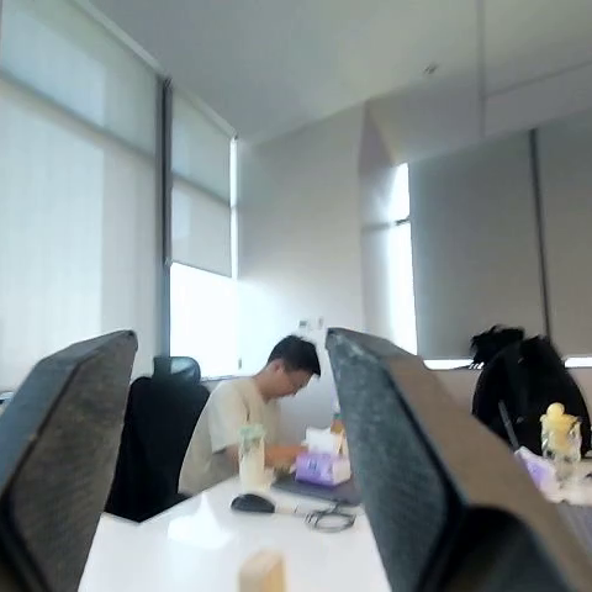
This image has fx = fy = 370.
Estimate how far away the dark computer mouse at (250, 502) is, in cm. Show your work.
True span ~ 8.0 cm
Opposite edges: (232, 501), (274, 504)
Apparent span = sqrt((274 - 232)**2 + (504 - 501)**2) = 42 px
Depth = focal length * true span / apparent span = 370 * 8.0 / 42 = 70.5 cm
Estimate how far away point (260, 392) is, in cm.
114.9
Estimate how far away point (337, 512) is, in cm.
66.9
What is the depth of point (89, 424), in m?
0.073
